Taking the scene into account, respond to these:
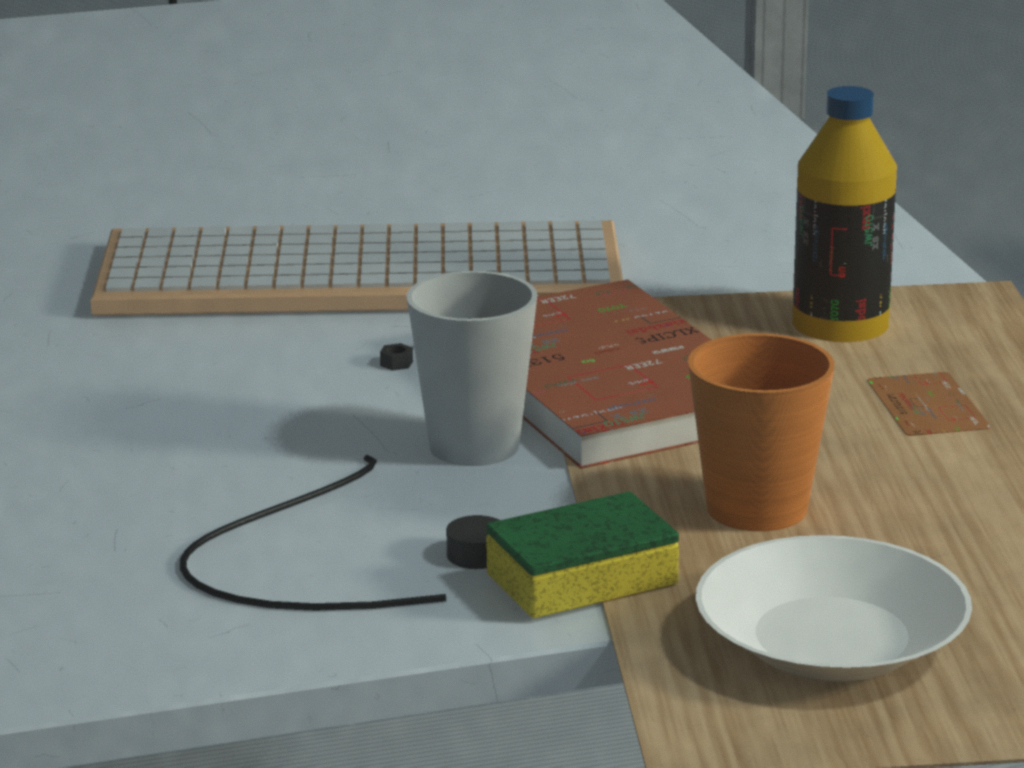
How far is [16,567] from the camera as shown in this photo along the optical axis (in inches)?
62.02

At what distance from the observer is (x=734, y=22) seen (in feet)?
17.120

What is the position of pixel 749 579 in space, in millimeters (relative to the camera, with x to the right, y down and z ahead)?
(128, 105, 1519)

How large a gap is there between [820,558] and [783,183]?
0.641 m

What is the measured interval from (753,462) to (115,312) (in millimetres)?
519

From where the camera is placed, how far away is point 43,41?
2467mm

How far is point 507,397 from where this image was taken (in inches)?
65.82

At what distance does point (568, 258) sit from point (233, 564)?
452mm

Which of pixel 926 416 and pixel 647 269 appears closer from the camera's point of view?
pixel 926 416

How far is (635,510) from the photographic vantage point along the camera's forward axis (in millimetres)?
1557

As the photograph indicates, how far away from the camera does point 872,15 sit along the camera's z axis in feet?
17.227

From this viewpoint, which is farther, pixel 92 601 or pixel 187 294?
pixel 187 294

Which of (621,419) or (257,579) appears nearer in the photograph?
(257,579)

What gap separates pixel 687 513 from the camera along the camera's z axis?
1624mm

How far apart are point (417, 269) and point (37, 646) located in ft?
1.694

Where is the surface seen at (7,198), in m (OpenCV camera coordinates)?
(-0.377, -0.139, 2.111)

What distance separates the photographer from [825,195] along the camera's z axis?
5.938 feet
